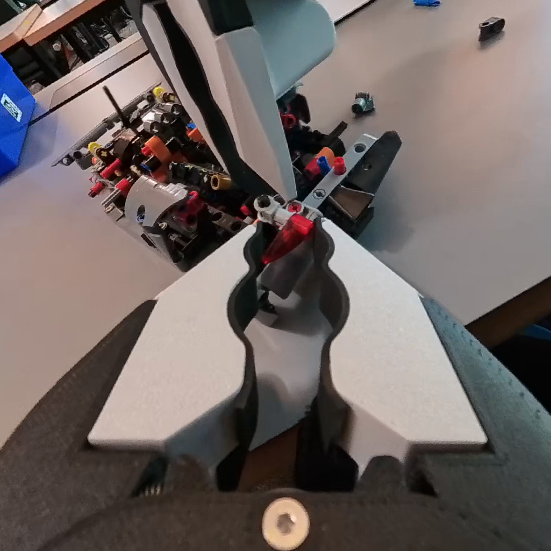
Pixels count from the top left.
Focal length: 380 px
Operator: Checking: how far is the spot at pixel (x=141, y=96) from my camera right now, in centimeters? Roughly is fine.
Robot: 30cm
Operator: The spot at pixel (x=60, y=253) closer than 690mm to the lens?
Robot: yes
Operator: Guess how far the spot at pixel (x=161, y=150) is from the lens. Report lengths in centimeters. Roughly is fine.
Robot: 21cm
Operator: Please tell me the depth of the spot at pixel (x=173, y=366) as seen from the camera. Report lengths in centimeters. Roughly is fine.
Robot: 8cm
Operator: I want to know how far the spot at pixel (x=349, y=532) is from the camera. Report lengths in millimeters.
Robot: 49mm
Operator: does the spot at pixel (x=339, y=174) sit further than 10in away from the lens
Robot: no
